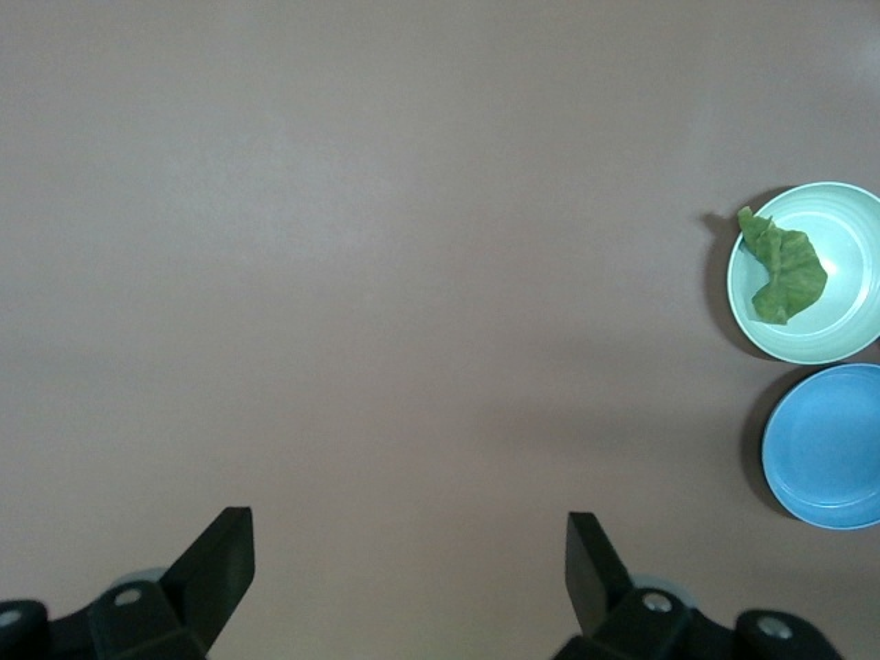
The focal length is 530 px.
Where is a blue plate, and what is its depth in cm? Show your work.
Pixel: (822, 426)
Edges: (821, 371), (821, 525)
Size in the image = 525 − 371 = 154 px
Actual size ≈ 18.3 cm
Distance = focal length × actual size / size in the image = 530 × 18.3 / 154 = 63.0 cm
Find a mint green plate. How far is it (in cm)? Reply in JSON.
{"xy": [839, 213], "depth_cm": 58.0}
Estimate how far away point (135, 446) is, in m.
0.633
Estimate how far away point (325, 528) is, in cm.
64.5
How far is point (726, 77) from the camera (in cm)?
57.7
